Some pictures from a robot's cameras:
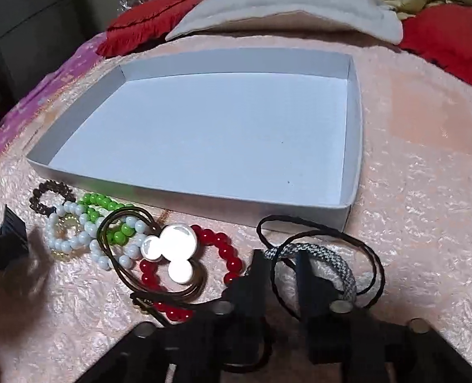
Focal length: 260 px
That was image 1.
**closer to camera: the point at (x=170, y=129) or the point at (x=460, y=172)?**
The point at (x=460, y=172).

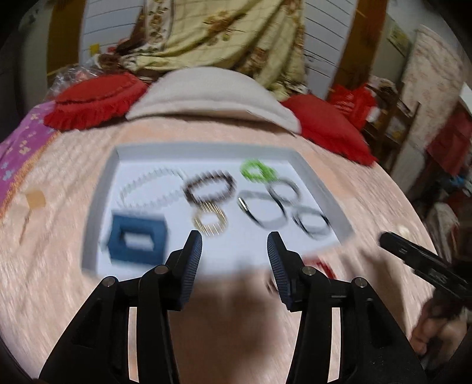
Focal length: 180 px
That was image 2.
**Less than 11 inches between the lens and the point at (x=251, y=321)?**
Yes.

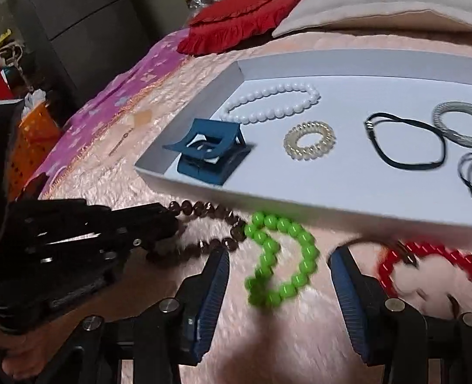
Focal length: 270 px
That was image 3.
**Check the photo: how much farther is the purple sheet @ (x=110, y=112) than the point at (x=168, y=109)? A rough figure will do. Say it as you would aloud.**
Five inches.

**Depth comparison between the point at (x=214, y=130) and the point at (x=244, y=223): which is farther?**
The point at (x=214, y=130).

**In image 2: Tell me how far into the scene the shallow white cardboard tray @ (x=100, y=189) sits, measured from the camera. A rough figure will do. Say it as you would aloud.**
Seven inches.

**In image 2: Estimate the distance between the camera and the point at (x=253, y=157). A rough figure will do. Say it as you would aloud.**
Thirteen inches.

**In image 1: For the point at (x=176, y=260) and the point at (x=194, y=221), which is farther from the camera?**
The point at (x=194, y=221).

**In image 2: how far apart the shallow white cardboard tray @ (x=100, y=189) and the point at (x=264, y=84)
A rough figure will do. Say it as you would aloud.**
Thirty-nine inches.

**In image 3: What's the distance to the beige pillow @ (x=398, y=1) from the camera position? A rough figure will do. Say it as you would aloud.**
Ten inches.

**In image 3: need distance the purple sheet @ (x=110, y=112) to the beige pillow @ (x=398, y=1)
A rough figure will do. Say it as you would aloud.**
Twenty-three inches.

